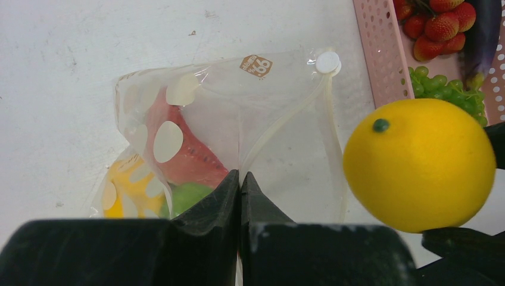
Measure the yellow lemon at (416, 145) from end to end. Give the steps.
True span ≈ 6.1 cm
Opposite edges: (409, 99), (430, 228)
Span in pixels = sqrt((430 - 409)^2 + (228 - 99)^2) = 131 px
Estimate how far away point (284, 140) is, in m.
0.364
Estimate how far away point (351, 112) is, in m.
0.382
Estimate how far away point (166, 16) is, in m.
0.361
